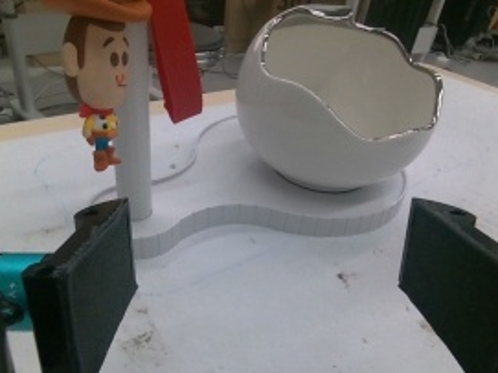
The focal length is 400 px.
Operator: Looking at the bowl near x=340, y=101, how wide is it? No need to be exact. Tell me briefly.
Robot: Close to 0.12 m.
